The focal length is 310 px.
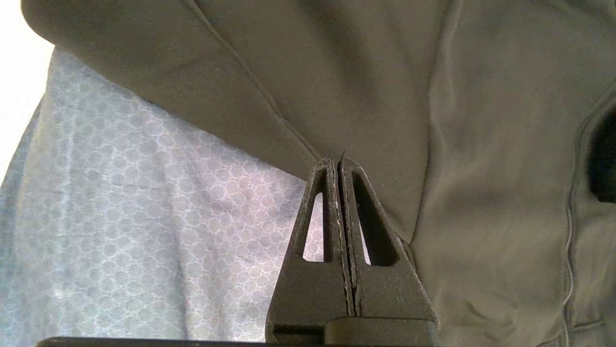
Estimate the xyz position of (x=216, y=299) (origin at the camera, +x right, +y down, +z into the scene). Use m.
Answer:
(-0.049, 0.065, 0.167)

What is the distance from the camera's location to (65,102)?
173 millimetres

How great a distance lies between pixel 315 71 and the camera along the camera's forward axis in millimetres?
189

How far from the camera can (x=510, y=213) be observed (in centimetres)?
29.9

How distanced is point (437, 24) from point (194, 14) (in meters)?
0.17

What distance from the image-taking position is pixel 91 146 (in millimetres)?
171

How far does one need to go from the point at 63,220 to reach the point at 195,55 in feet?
0.38

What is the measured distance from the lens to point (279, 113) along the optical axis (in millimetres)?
179

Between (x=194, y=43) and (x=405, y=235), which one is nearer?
(x=194, y=43)

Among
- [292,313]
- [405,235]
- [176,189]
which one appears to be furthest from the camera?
[405,235]

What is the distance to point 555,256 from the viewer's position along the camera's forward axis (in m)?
0.36

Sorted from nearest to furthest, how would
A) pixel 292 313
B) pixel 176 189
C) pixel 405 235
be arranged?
pixel 292 313
pixel 176 189
pixel 405 235

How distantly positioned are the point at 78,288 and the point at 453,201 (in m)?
0.26

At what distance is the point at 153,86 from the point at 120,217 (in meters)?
0.07

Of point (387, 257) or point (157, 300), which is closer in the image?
point (387, 257)

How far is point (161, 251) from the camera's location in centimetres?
17.2

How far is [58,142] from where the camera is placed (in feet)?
0.57

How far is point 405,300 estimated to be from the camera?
74 mm

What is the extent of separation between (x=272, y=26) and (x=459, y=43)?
6.44 inches

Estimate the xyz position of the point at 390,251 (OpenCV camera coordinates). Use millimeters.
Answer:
(23, 21, 87)

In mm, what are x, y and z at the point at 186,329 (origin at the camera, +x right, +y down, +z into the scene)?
(-68, 84, 173)

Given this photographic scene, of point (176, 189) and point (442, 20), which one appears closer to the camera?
point (176, 189)

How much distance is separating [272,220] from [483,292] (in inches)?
8.23
